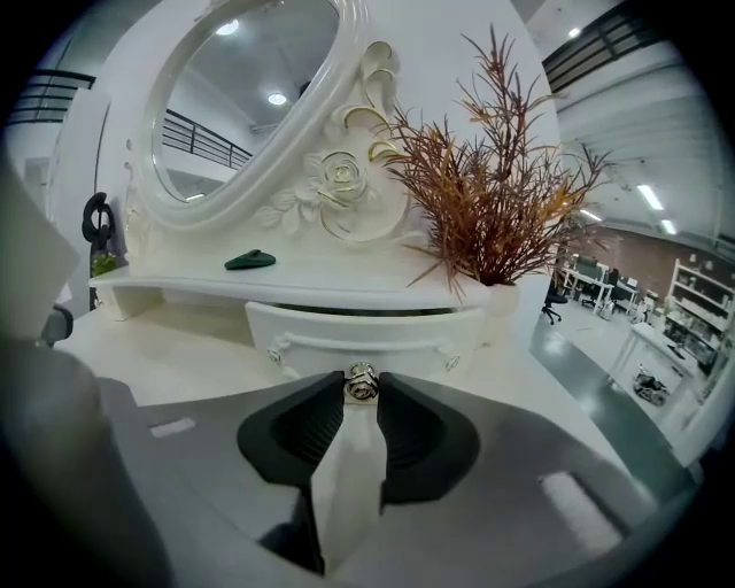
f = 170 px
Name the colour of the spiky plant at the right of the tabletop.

The plant is reddish-brown.

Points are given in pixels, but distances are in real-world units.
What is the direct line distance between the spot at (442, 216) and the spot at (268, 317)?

177 millimetres.

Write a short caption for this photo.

A gripper reaches towards the knob of a white dressing table drawer.

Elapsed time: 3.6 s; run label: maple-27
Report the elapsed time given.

The elapsed time is 3.6 s.

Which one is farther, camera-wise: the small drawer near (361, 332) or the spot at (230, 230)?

The spot at (230, 230).

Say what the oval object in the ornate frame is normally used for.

It is normally used for looking at your own reflection.

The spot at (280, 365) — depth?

121 millimetres.

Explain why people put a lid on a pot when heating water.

A lid keeps the heat in, so the water boils faster.

